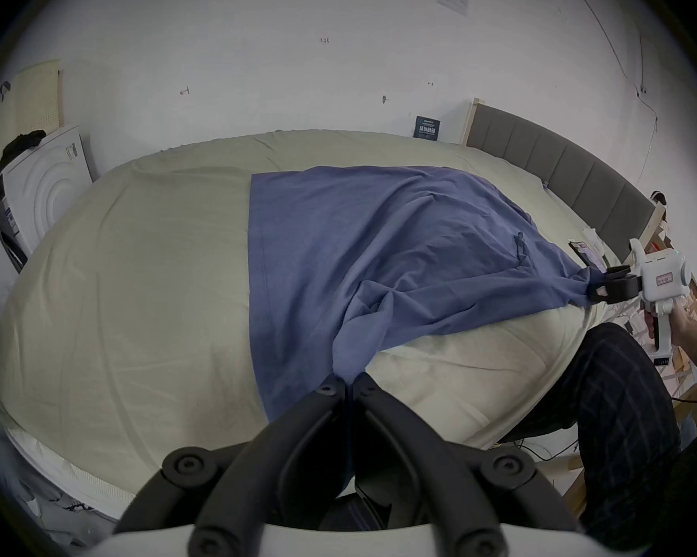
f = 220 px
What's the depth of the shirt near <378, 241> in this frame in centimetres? About 27 centimetres.
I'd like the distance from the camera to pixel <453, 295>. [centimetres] About 22 centimetres.
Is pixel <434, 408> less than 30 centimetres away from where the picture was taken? Yep.
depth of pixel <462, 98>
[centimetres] About 96 centimetres.
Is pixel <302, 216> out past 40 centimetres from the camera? Nope.
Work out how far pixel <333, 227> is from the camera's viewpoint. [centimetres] About 30 centimetres.
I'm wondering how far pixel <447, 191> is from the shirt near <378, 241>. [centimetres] About 27 centimetres.
